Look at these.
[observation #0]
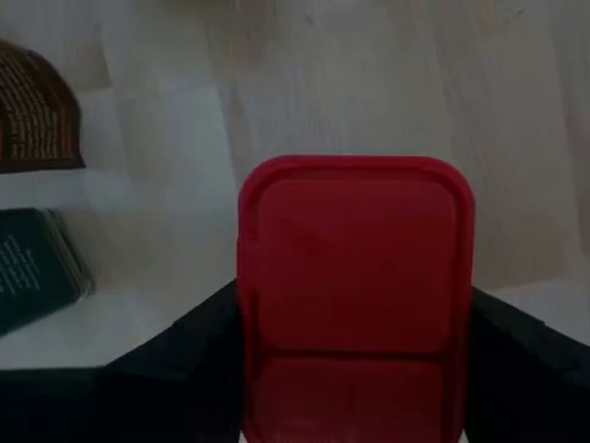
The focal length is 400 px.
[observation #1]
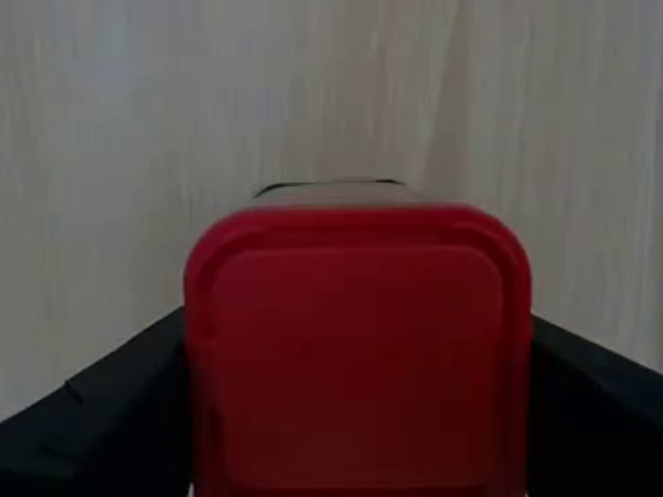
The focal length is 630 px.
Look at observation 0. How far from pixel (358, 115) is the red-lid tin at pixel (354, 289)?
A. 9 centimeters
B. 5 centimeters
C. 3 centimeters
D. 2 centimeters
A. 9 centimeters

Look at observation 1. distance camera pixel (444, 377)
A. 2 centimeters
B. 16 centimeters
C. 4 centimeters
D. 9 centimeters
D. 9 centimeters

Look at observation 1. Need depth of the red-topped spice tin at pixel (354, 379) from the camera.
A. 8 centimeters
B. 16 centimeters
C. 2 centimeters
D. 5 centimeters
A. 8 centimeters

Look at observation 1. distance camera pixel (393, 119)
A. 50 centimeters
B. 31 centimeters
B. 31 centimeters

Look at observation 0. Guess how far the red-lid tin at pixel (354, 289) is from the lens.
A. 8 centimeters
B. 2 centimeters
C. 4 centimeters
A. 8 centimeters

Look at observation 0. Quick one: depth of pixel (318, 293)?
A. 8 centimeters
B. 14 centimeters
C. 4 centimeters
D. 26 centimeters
A. 8 centimeters

